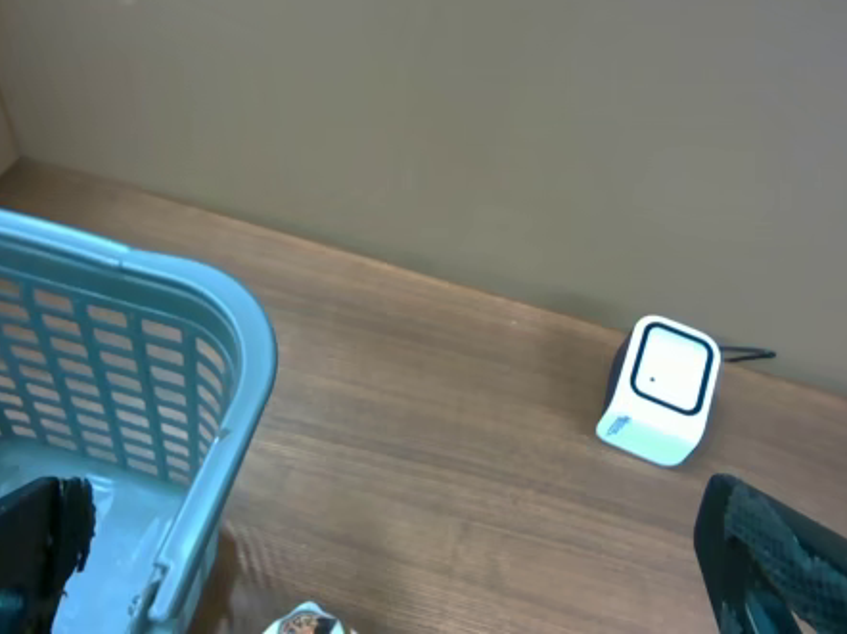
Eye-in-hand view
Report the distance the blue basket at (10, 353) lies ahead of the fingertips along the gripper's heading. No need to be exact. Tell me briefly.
Close to 30 cm.
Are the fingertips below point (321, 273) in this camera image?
Yes.
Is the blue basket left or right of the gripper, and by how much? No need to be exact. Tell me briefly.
It comes to 26 cm left.
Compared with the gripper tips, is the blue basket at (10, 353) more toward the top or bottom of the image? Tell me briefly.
The blue basket at (10, 353) is nearer the top of the image than the gripper tips.
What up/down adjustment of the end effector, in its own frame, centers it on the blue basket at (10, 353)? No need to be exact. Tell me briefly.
Shift 16 cm down.
